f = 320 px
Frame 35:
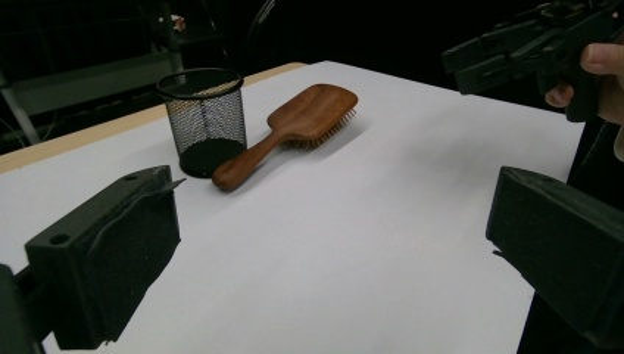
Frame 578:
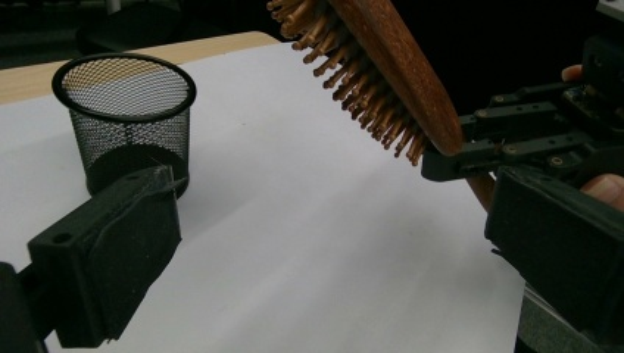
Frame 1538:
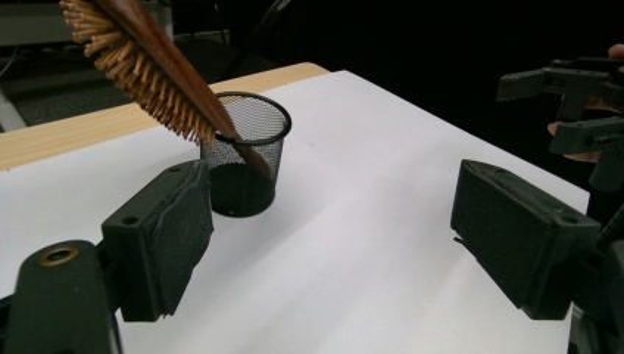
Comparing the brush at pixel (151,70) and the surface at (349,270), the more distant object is the surface at (349,270).
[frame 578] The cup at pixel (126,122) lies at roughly 200 mm from the camera.
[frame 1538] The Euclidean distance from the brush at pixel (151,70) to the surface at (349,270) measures 238 mm.
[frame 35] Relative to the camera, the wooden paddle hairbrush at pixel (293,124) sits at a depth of 390 mm.
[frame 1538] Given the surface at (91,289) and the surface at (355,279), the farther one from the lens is the surface at (355,279).
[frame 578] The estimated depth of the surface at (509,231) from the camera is 85 mm.
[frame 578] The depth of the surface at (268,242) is 280 mm.
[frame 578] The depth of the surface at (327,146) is 407 mm.
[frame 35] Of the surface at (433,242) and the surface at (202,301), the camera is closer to the surface at (202,301).
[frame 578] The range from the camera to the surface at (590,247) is 64 mm.
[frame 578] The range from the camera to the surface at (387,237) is 322 mm.
